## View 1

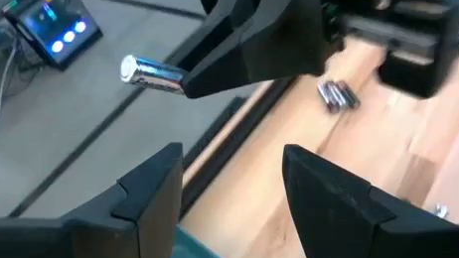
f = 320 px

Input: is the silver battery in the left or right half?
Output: left
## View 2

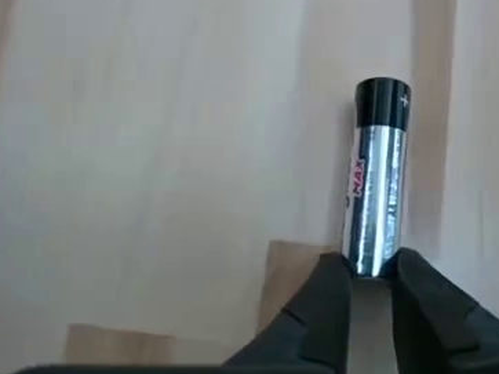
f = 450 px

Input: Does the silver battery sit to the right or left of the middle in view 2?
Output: right
